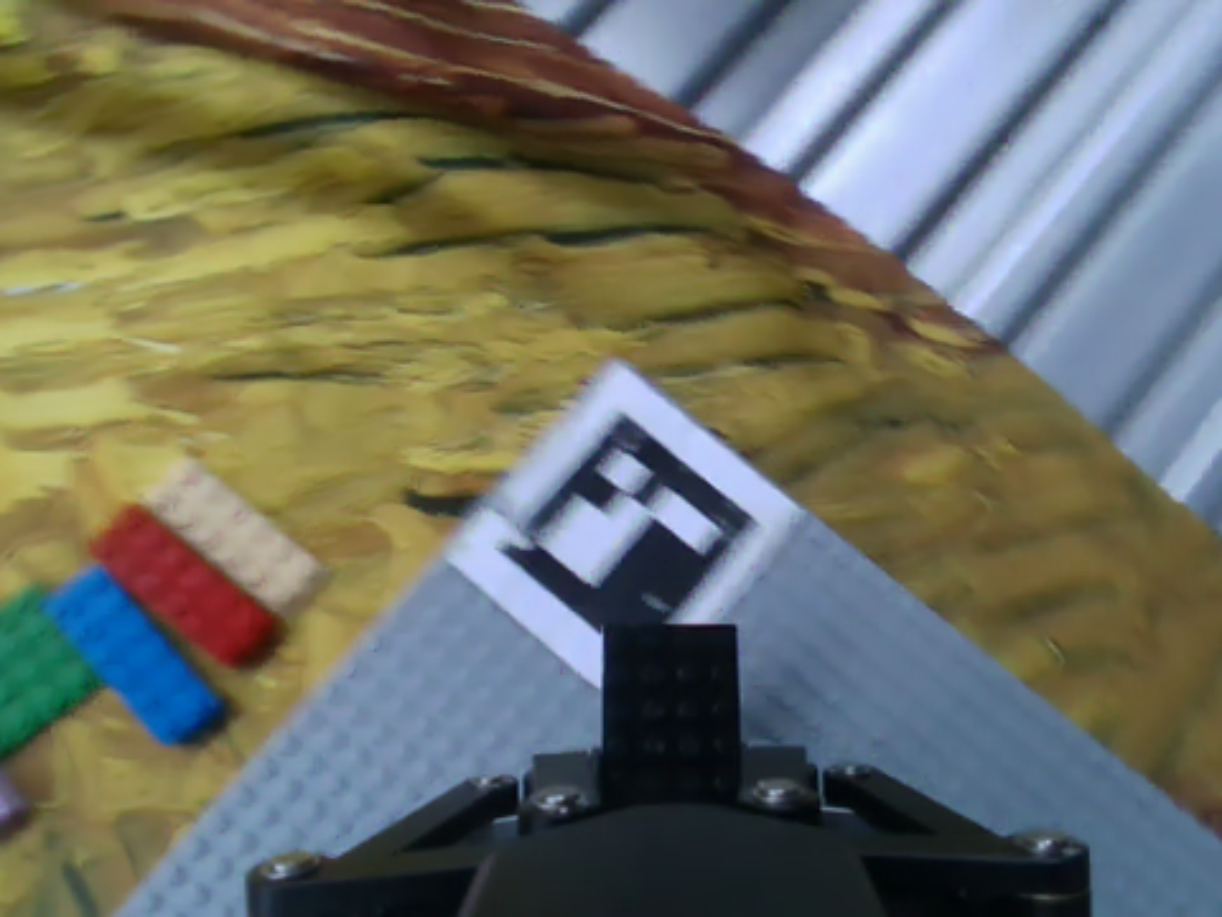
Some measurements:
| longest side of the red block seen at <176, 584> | 5cm |
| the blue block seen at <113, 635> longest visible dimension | 5cm |
